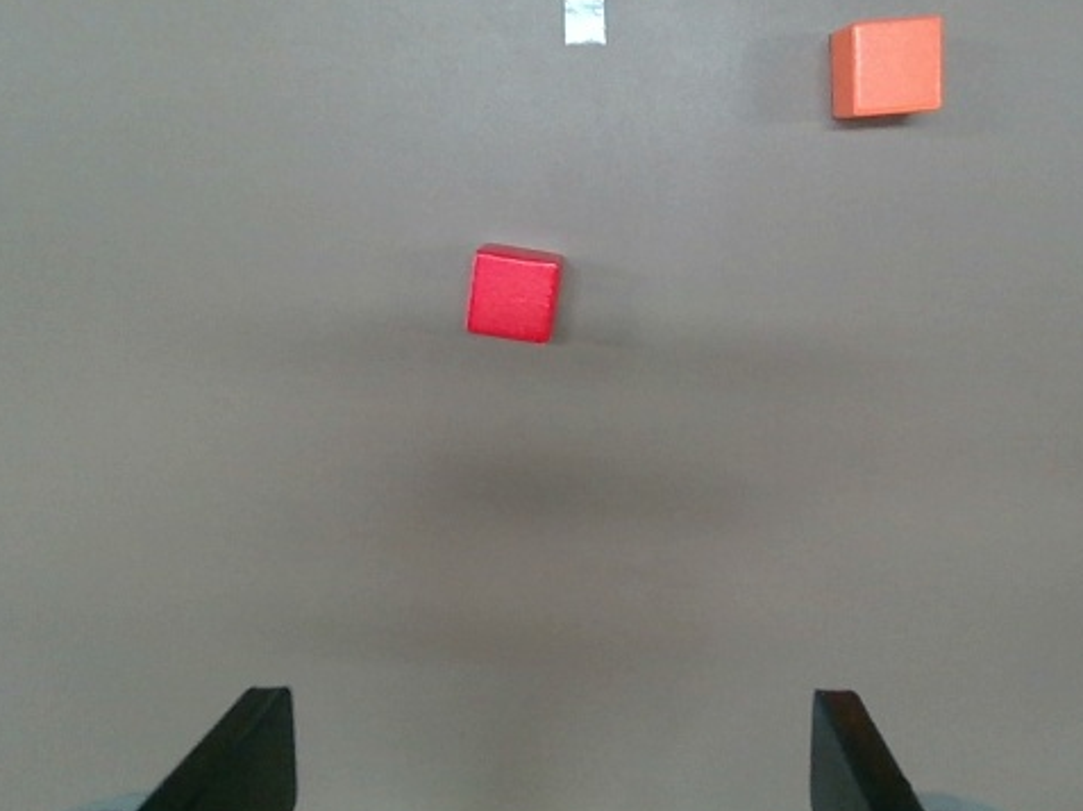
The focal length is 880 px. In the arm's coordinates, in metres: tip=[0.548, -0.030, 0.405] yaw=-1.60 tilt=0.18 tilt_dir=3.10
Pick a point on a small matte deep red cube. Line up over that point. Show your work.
Small matte deep red cube: at (516, 278)
Where the gripper would land: (594, 302)
Offset right in the image ≈ -0.045 m
Offset up in the image ≈ 0.024 m
Image right, in the arm's axes = (cos(yaw), sin(yaw)) = (cos(-1.60), sin(-1.60)) = (-0.029, -1.000)
Image up, in the arm's axes = (-sin(yaw), cos(yaw)) = (1.000, -0.029)
Move = offset right × image right + offset up × image up = -0.045 × (-0.029, -1.000) + 0.024 × (1.000, -0.029) = (0.025, 0.044) m
New position = tip + move = (0.548, -0.030) + (0.025, 0.044) = (0.573, 0.014) m
Length of the move = √(0.025² + 0.044²) = 0.051 m
Lined up before the move (within 0.02 m)? 0.051 ≥ 0.02, so no
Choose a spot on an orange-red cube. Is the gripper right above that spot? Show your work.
Orange-red cube: at (884, 60)
Where the gripper would land: (594, 302)
Offset right in the image ≈ 0.164 m
Offset up in the image ≈ 0.141 m
Image right, in the arm's axes = (cos(yaw), sin(yaw)) = (cos(-1.60), sin(-1.60)) = (-0.029, -1.000)
Image up, in the arm's axes = (-sin(yaw), cos(yaw)) = (1.000, -0.029)
Move = offset right × image right + offset up × image up = 0.164 × (-0.029, -1.000) + 0.141 × (1.000, -0.029) = (0.136, -0.168) m
New position = tip + move = (0.548, -0.030) + (0.136, -0.168) = (0.684, -0.198) m
Length of the move = √(0.136² + (-0.168)²) = 0.216 m
Lined up (within 0.02 m)? 0.216 ≥ 0.02, so no
